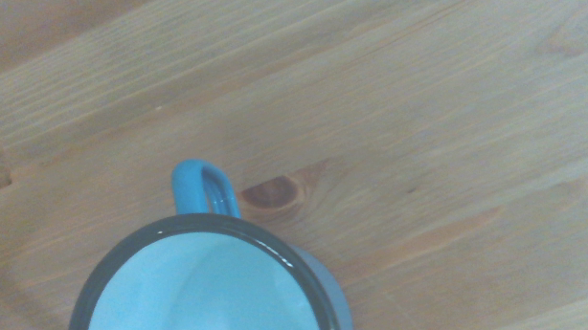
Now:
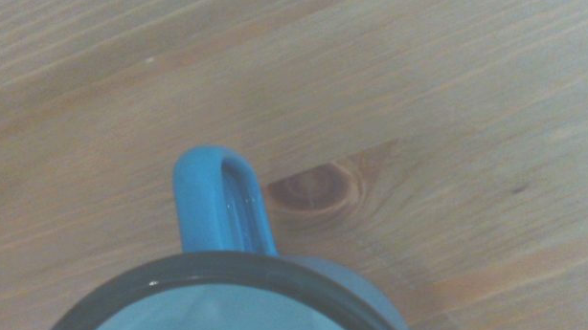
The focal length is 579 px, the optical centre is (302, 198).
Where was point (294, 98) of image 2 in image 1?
[259, 132]
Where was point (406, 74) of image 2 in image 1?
[334, 114]
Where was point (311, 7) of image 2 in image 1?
[269, 70]
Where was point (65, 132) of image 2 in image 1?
[98, 161]
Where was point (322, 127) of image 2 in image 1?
[278, 152]
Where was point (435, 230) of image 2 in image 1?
[357, 219]
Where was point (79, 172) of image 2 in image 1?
[108, 189]
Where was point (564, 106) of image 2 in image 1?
[439, 133]
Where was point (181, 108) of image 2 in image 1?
[180, 141]
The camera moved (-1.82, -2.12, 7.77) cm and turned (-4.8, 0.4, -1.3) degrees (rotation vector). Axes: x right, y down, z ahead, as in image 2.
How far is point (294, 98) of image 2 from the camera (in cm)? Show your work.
In image 1: (259, 132)
Lens distortion: small
Without the rotation = (259, 132) rotated by (4.8, -0.4, 1.3) degrees = (256, 81)
Shift in x = 256 - 294 = -38 px
Pixels from centre = 256 - 302 = -46 px
Depth = (focal length * move right - pixels from centre * move ahead) / shift = (579 * (-1.82) - (-46) * 7.77) / (-38) = (-1053.78 - (-357.42)) / (-38) = -696.36 / (-38) = 18.3 cm
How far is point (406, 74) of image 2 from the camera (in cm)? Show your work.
In image 1: (334, 114)
Lens distortion: small
Without the rotation = (334, 114) rotated by (4.8, -0.4, 1.3) degrees = (333, 65)
Shift in x = 333 - 406 = -73 px
Pixels from centre = 333 - 302 = 31 px
Depth = (focal length * move right - pixels from centre * move ahead) / shift = (579 * (-1.82) - 31 * 7.77) / (-73) = (-1053.78 - 240.87) / (-73) = -1294.65 / (-73) = 17.7 cm
